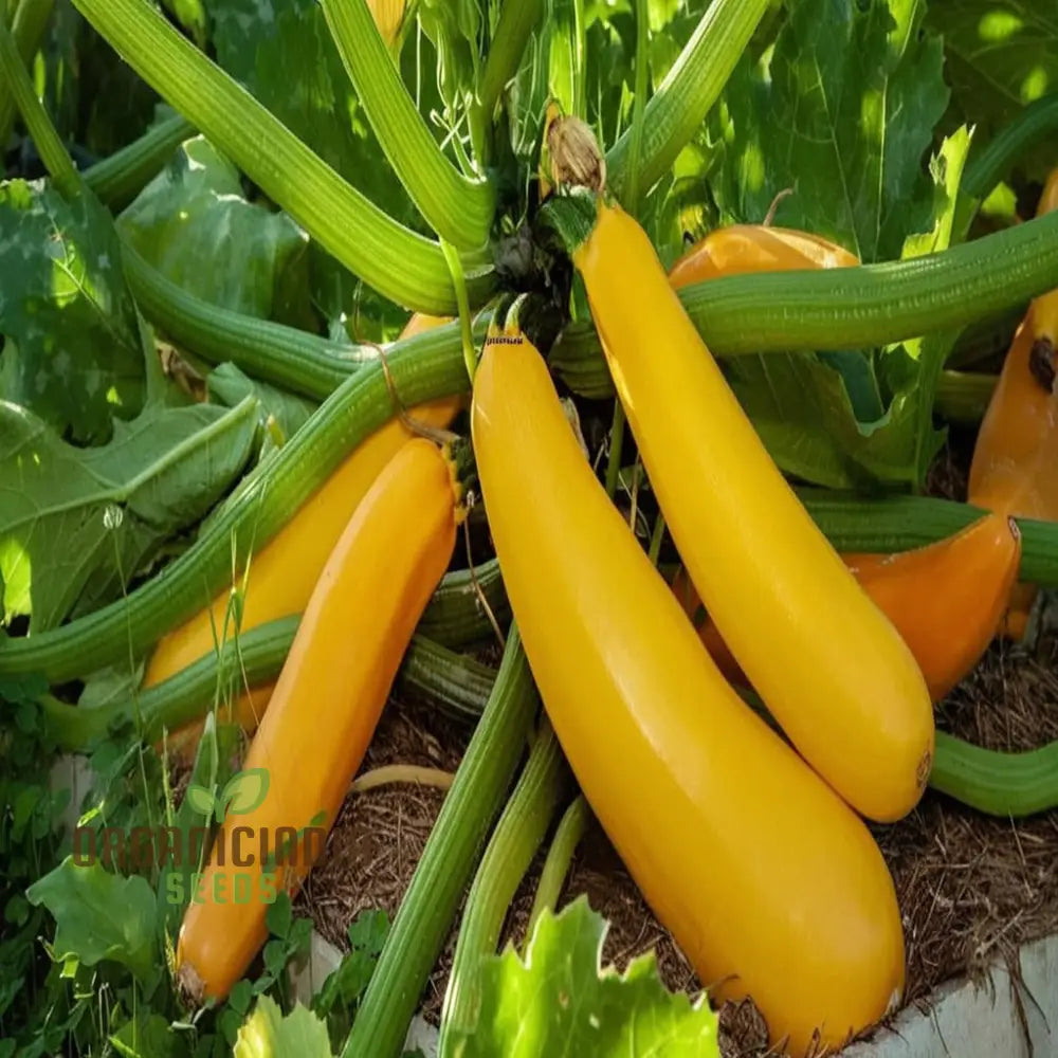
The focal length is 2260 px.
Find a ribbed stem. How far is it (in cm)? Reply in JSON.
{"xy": [499, 880], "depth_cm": 72.6}
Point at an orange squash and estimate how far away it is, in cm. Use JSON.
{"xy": [325, 709], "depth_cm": 76.6}
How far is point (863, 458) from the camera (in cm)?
79.7
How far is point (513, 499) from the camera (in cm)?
71.8
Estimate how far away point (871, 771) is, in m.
0.71
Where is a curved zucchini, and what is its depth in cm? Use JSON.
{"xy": [759, 541], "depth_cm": 70.4}
